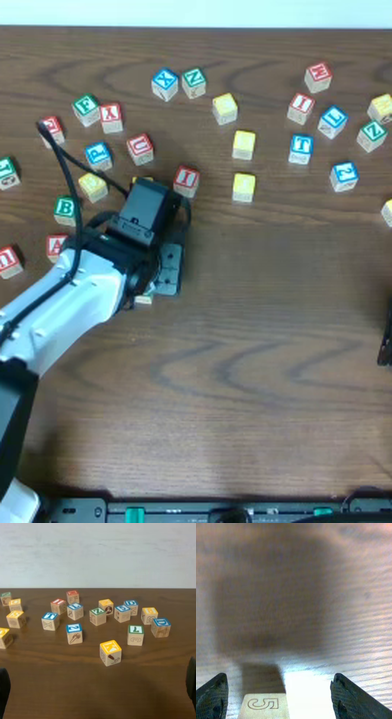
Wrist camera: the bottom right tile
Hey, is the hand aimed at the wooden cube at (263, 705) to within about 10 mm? no
